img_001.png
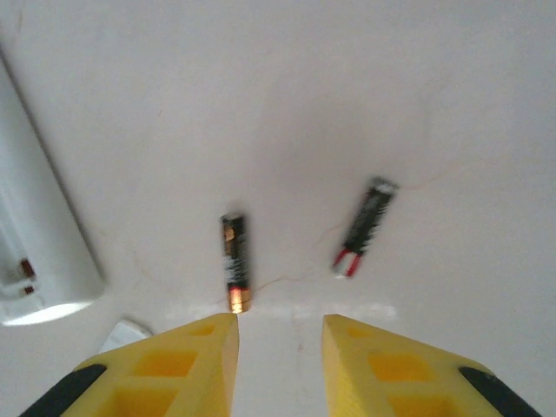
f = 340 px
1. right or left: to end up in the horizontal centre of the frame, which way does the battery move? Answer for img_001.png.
left
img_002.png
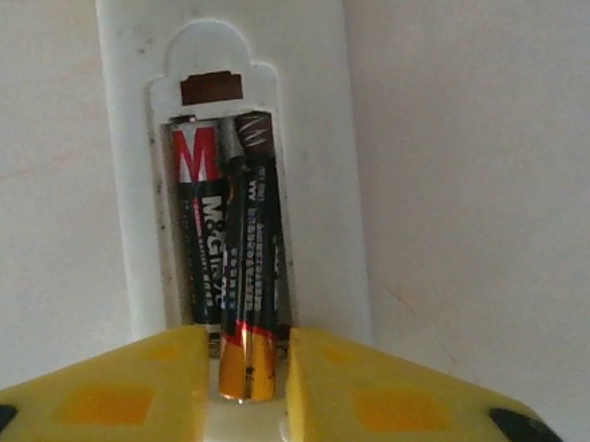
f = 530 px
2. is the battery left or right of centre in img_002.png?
left
